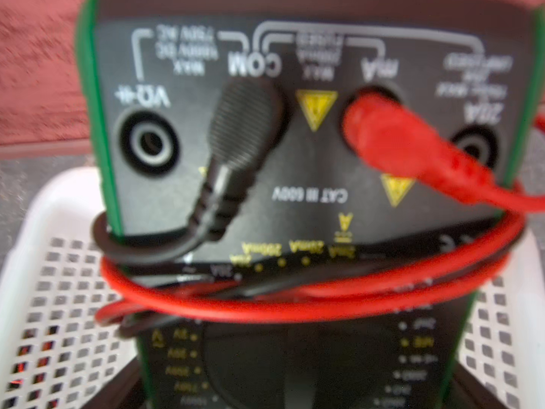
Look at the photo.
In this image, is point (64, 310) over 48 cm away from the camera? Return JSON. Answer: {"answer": false}
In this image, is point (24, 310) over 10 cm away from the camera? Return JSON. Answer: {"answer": true}
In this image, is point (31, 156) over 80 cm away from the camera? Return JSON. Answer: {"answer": false}
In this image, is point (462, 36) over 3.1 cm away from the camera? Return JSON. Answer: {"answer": true}
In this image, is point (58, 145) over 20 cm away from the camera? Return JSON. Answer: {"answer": true}
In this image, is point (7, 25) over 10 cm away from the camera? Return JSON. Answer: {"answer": true}
